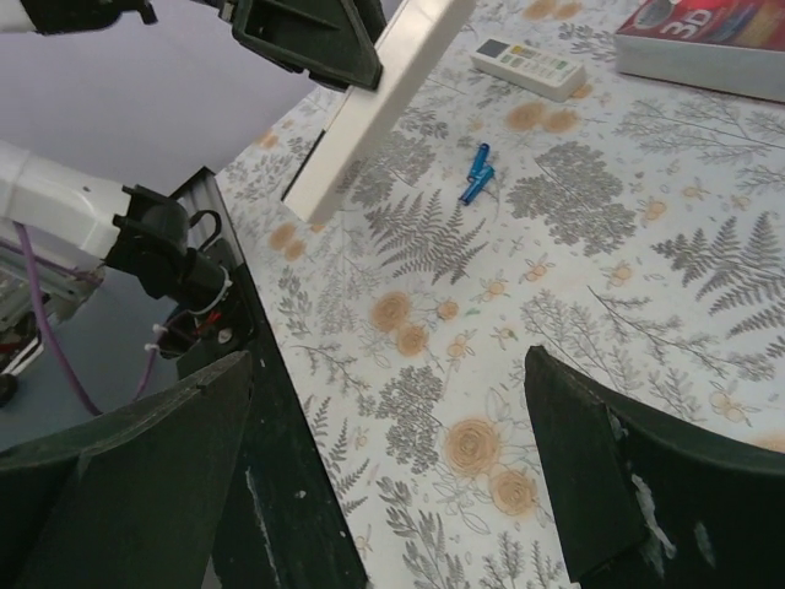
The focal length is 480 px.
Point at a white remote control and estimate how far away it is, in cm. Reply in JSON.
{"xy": [546, 74], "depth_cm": 46.2}
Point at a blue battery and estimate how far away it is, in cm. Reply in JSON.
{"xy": [483, 150], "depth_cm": 46.9}
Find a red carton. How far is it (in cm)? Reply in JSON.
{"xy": [724, 46], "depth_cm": 34.9}
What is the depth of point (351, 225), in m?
0.525
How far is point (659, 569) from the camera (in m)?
0.075
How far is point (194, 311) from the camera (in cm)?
55.2
